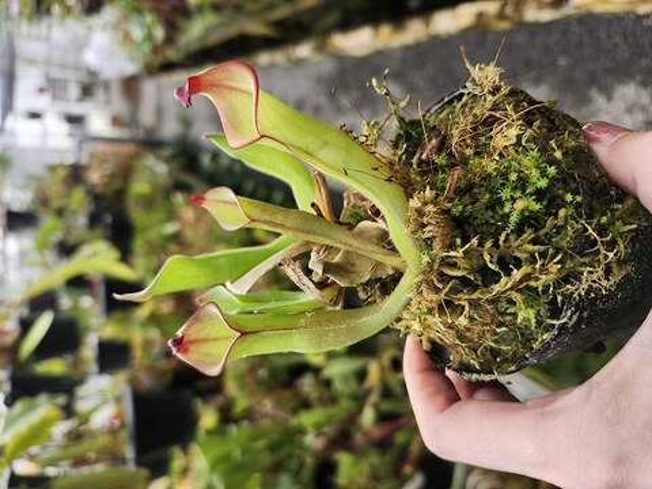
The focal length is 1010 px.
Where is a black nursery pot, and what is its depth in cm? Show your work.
Location: (159, 421)
Edge pixels: (133, 443), (192, 395)
Apparent size = √((192 - 133)² + (443 - 395)²) = 76 px
Physical size ≈ 8.0 cm
Distance = focal length · physical size / apparent size = 1010 · 8.0 / 76 = 106.3 cm
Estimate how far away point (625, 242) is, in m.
0.61
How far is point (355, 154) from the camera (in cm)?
60.0
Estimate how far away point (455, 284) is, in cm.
61.2
